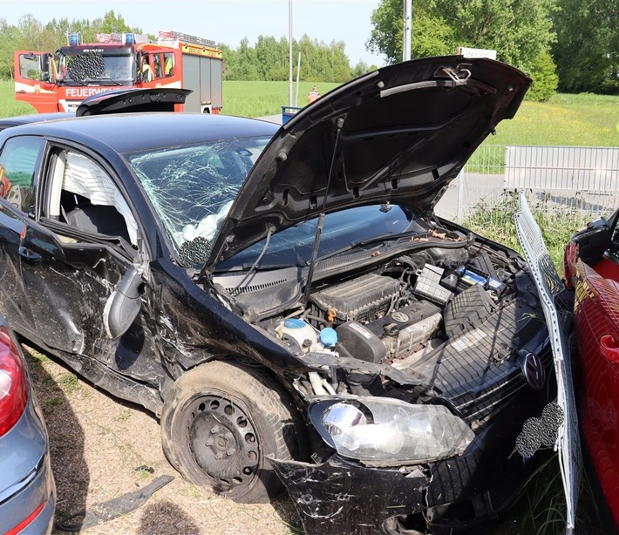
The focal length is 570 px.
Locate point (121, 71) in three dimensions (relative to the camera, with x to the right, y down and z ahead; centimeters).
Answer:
(-466, -488, 1423)

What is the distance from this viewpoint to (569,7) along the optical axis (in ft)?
191

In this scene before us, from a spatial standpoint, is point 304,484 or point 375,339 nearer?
point 304,484

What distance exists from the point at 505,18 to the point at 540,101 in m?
7.22

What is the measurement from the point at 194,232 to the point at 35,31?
75.8 metres

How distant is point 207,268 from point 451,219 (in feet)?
17.4

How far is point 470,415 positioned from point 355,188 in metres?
1.44

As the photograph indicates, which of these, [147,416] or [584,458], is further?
[147,416]

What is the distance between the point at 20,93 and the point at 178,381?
48.7 ft

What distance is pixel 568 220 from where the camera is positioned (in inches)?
263

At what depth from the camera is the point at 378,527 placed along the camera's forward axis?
2.23 meters

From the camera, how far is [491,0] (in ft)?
142

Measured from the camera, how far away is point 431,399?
241 centimetres

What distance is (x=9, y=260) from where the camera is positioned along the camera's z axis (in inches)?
145

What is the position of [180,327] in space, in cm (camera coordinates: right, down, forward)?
(-63, 29, 278)

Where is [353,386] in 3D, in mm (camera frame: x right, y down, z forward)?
(187, 506, 2438)

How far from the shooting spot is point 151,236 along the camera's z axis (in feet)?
9.46

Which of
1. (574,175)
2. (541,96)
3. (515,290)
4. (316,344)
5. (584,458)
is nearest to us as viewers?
(584,458)

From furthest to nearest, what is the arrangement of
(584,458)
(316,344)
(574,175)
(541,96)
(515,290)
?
(541,96)
(574,175)
(515,290)
(316,344)
(584,458)

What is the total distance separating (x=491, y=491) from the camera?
2.37 metres

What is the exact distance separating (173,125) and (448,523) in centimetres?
284

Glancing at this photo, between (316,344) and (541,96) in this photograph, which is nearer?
(316,344)

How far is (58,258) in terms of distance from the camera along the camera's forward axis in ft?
10.6
